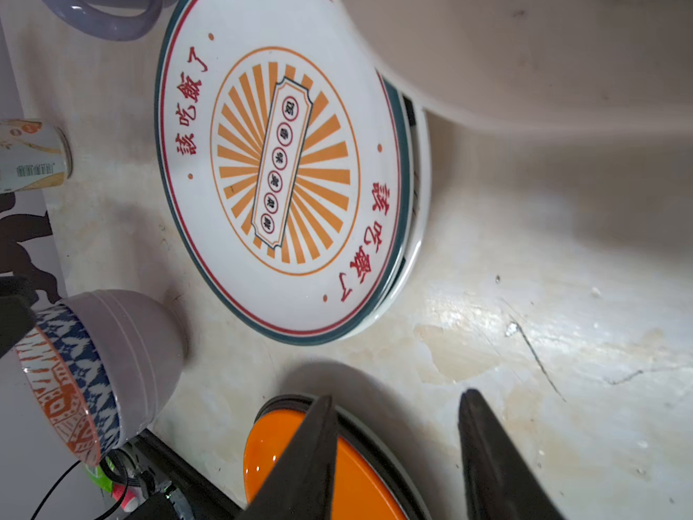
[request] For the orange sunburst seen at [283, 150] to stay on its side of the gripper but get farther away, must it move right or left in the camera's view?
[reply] Left.
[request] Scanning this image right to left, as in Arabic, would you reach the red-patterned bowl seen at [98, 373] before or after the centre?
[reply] After.
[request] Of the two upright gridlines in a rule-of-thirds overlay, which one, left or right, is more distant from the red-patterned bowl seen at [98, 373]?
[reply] Right.
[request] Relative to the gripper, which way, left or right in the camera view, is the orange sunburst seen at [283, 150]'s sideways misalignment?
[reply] Left.
